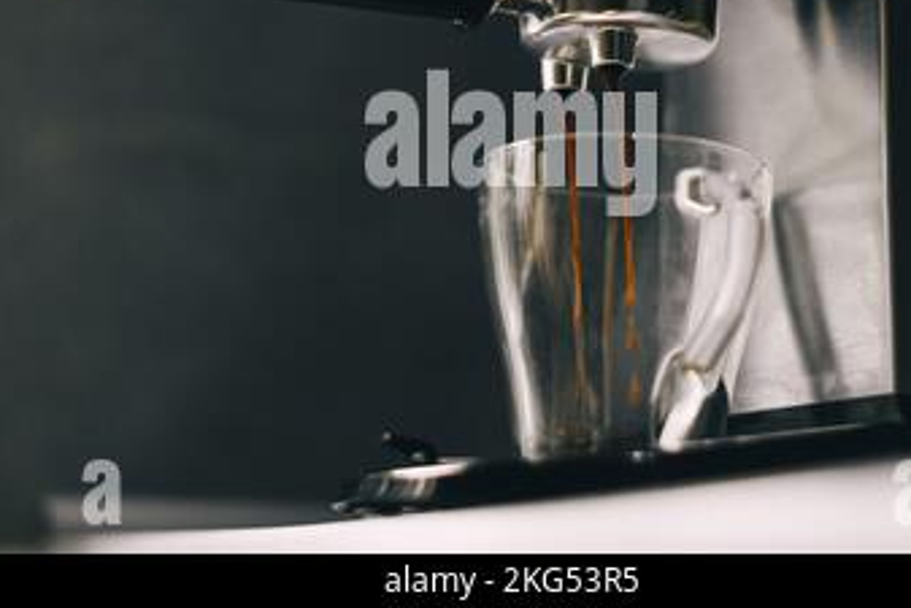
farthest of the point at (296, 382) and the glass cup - the point at (296, 382)
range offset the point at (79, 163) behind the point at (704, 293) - 24 cm
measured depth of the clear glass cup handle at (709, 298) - 69 cm
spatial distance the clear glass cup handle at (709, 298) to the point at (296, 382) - 29 cm
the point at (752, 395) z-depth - 75 cm
